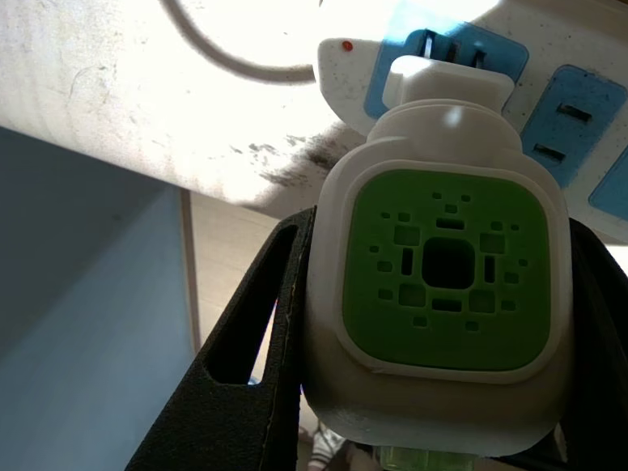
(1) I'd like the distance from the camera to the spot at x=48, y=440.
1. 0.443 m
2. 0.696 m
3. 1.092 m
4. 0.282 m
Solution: 3. 1.092 m
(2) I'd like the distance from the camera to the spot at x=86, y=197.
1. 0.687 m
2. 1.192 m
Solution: 2. 1.192 m
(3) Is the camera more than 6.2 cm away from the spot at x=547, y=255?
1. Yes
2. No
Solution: 1. Yes
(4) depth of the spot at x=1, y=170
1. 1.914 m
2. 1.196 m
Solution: 2. 1.196 m
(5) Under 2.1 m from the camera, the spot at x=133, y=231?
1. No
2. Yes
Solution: 2. Yes
